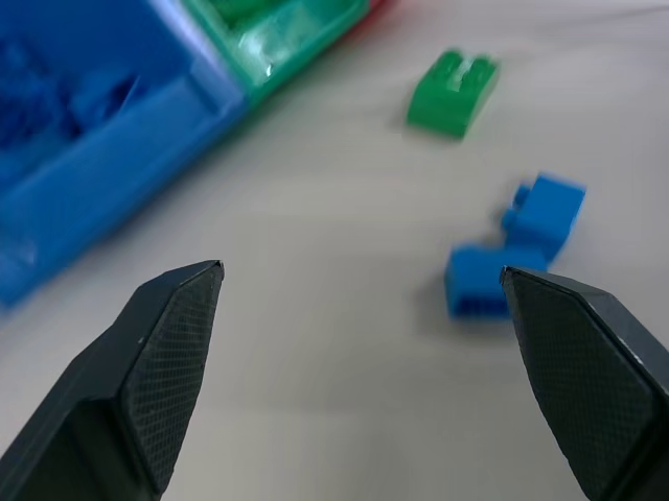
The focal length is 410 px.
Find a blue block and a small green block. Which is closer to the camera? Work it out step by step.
Blue block: at (539, 219), depth ≈ 15.5 cm
Small green block: at (450, 96), depth ≈ 20.5 cm
Compare the depths: 15.5 < 20.5
Answer: blue block
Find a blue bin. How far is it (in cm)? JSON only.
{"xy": [64, 203], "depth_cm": 13.9}
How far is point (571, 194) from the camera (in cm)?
16.2
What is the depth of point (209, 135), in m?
0.177
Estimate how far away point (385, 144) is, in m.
0.208
